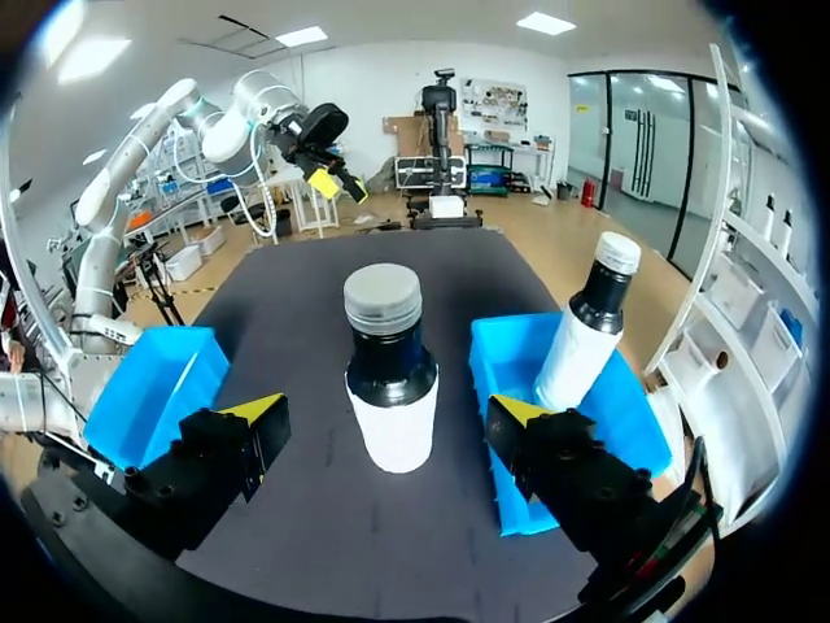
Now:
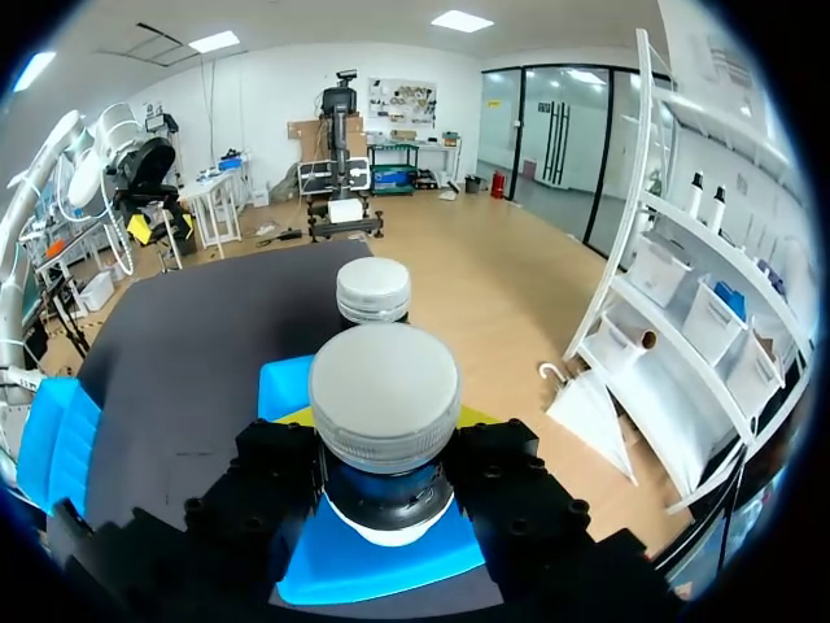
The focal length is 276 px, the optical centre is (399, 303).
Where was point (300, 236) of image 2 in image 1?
[399, 228]
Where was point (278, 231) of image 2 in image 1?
[376, 221]
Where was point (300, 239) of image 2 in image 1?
[401, 230]
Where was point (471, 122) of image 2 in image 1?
[561, 127]
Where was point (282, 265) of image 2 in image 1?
[428, 247]
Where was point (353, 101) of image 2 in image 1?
[453, 100]
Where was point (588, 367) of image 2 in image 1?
[665, 384]
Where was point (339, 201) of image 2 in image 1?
[440, 197]
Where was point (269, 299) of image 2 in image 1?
[425, 275]
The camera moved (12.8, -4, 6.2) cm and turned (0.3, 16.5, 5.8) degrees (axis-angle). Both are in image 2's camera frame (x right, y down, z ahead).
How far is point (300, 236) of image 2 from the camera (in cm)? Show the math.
In image 1: (399, 228)
Lens distortion: small
Without the rotation = (399, 228) rotated by (-0.3, -16.5, -5.8) degrees = (309, 231)
Parallax in x = 309 - 300 = 9 px, too small to triangulate
Depth ≈ 248.8 cm
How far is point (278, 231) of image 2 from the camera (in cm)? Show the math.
In image 1: (376, 221)
Lens distortion: too large to triangulate
Depth ≈ 258.6 cm
